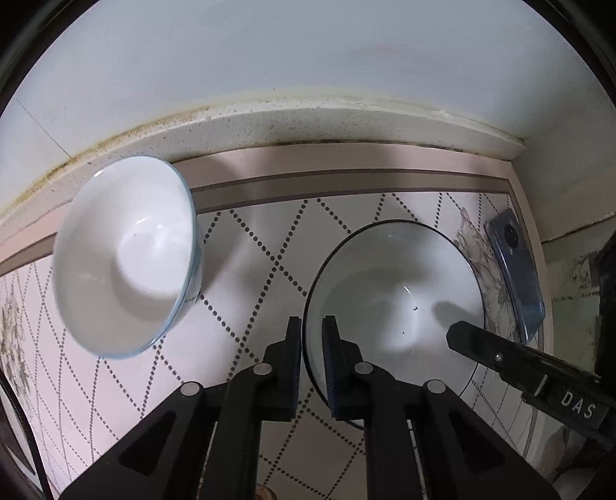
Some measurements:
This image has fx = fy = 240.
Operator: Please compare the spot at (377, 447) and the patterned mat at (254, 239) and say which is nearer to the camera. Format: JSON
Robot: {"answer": "spot at (377, 447)"}
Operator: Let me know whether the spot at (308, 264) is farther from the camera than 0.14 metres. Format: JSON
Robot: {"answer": true}
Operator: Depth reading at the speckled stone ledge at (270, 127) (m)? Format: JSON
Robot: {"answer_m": 0.181}
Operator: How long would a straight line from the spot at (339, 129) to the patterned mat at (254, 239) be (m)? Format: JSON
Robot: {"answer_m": 0.129}
